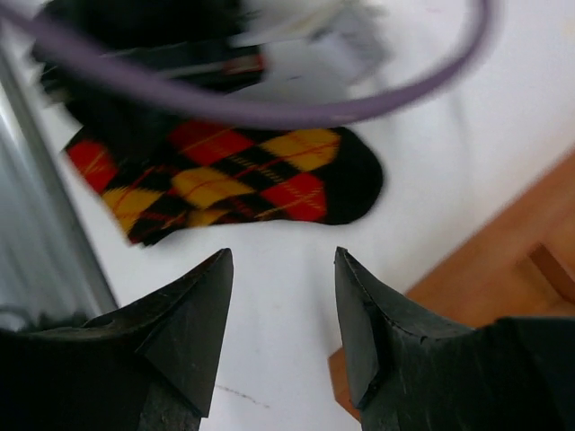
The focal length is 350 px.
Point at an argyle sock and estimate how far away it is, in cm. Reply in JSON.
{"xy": [216, 174], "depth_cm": 24.1}
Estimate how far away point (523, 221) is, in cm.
23.7
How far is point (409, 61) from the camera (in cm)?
24.2
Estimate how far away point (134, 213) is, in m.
0.221
